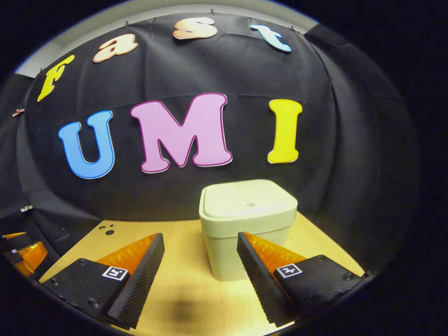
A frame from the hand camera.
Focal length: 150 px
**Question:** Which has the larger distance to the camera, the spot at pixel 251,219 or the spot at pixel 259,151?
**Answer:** The spot at pixel 259,151.

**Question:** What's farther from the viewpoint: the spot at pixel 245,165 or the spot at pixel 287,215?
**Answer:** The spot at pixel 245,165.

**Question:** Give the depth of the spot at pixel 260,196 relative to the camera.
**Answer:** 32 centimetres.

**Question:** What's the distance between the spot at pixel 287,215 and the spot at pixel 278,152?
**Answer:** 39 centimetres.

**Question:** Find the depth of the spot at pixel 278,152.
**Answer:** 59 centimetres.

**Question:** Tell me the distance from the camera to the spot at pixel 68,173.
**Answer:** 42 centimetres.

